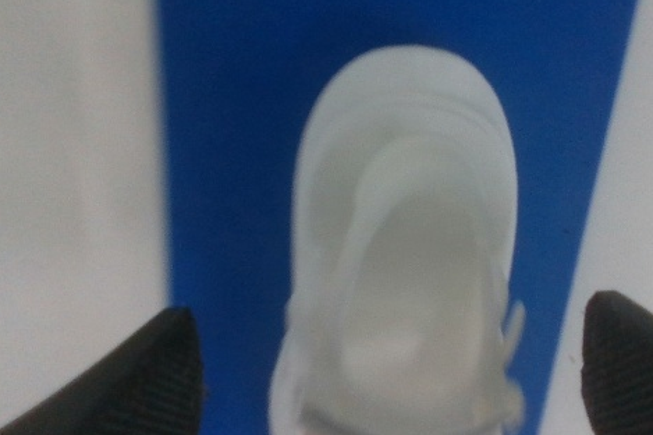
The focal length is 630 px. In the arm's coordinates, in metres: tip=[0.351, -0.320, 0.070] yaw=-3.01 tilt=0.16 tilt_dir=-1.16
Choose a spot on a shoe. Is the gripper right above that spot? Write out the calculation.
Shoe: pixel (403, 260)
Spot straight below the gripper: (402, 285)
Gap right in the image ≈ 0.000 m
Gap up in the image ≈ 0.007 m
Image right, in the arm's axes = (cos(yaw), sin(yaw)) = (cos(-3.01), sin(-3.01)) = (-0.991, -0.131)
Image up, in the arm's axes = (-sin(yaw), cos(yaw)) = (0.131, -0.991)
Move = gap right × image right + gap up × image up = 0.000 × (-0.991, -0.131) + 0.007 × (0.131, -0.991) = (0.001, -0.007) m
Goal = tip + move = (0.351, -0.320) + (0.001, -0.007) = (0.352, -0.327) m
Length of the move = √(0.001² + (-0.007)²) = 0.007 m
Lined up (within 0.02 m)? 0.007 < 0.02, so yes
